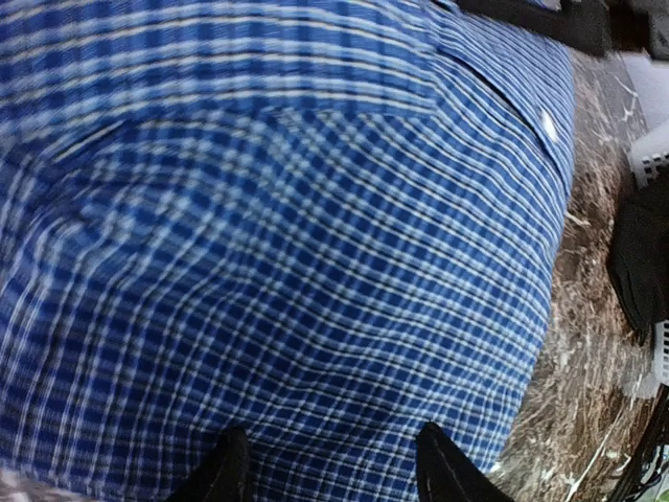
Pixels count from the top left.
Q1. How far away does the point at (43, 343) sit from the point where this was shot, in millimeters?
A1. 66 mm

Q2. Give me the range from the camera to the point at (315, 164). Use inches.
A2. 3.8 in

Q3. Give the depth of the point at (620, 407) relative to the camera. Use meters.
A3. 0.232 m

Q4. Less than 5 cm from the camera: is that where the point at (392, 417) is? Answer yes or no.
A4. No

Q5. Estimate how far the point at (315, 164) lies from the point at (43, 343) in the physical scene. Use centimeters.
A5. 8.6 cm

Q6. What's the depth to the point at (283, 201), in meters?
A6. 0.094 m

